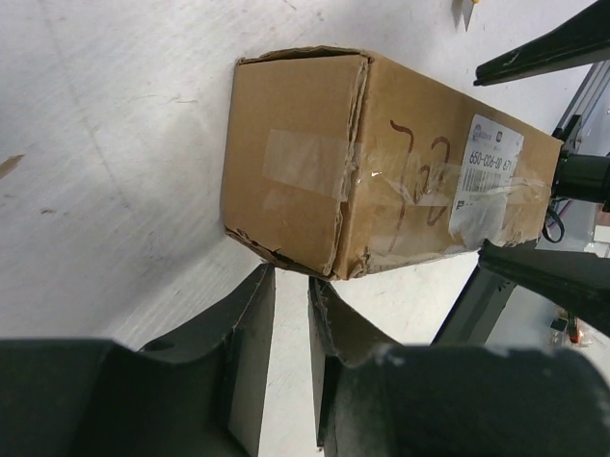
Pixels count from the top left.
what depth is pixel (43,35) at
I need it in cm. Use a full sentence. Pixel (43,35) is at a depth of 11.1 cm.
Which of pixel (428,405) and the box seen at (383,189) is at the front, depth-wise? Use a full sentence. For pixel (428,405) versus the box seen at (383,189), closer to the camera is pixel (428,405).
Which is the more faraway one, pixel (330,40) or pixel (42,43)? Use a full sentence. Between pixel (330,40) and pixel (42,43), the greater distance from the camera belongs to pixel (330,40).
